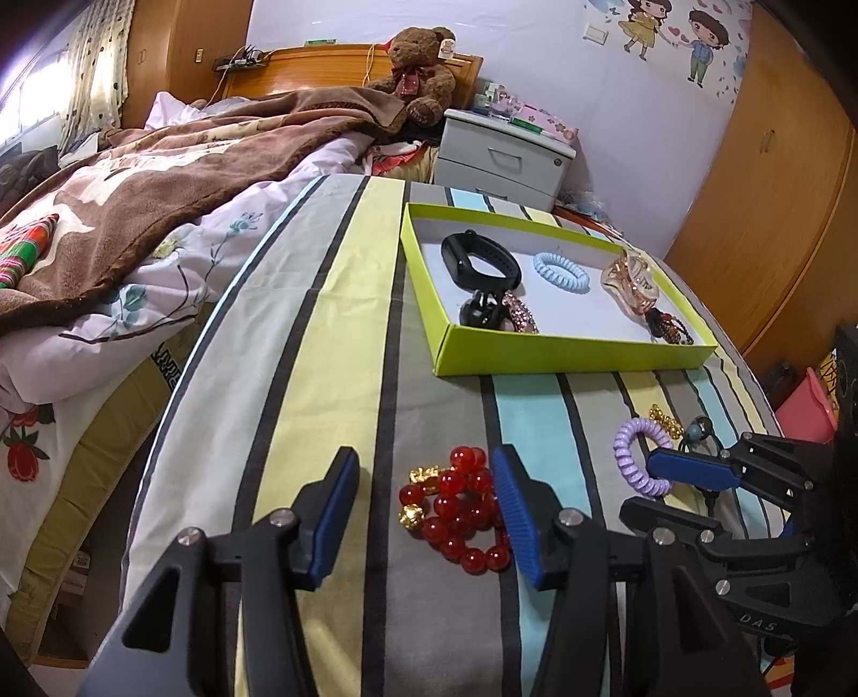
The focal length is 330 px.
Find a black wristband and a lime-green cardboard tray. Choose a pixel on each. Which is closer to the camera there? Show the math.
Black wristband: pixel (478, 279), depth ≈ 21.4 cm
Lime-green cardboard tray: pixel (460, 349), depth ≈ 15.6 cm
Comparison: 15.6 < 21.4
Closer: lime-green cardboard tray
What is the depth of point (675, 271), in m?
1.03
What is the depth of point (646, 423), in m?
0.17
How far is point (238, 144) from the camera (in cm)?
60.1
